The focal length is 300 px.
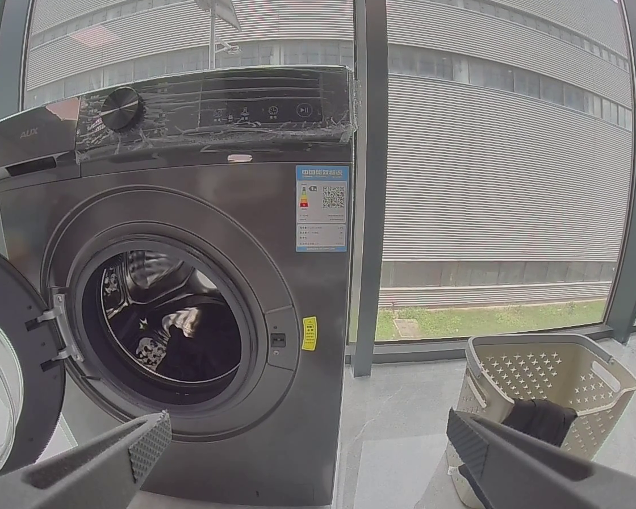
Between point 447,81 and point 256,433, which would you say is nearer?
point 256,433

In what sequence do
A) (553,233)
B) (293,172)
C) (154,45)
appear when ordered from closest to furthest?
(293,172), (154,45), (553,233)

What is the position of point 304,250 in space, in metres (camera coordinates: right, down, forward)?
(-0.017, -0.006, 0.386)

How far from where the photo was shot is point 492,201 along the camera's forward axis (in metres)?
1.05

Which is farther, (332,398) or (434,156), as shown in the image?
(434,156)

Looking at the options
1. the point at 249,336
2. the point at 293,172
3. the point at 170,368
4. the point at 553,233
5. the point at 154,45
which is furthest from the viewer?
the point at 553,233

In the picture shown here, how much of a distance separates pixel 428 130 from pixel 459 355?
2.980 feet

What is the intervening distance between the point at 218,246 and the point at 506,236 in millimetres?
1146

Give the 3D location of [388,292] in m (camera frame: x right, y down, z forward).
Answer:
(0.275, 0.148, 1.129)

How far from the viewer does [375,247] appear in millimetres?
933

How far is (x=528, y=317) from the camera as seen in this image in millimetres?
1210

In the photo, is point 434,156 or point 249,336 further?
point 434,156

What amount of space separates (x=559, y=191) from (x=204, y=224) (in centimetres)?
139.4

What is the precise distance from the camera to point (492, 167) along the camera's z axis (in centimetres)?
101.3

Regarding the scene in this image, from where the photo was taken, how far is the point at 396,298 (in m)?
1.14

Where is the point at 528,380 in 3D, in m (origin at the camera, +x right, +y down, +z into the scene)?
(0.573, 0.331, 0.658)

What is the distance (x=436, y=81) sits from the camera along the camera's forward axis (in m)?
0.92

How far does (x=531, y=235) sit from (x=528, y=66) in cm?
68.6

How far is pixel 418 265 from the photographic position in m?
1.11

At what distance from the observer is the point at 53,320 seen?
38.6 centimetres

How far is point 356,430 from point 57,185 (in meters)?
0.92

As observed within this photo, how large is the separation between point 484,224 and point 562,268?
0.54 m

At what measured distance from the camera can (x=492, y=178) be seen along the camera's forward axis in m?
1.02
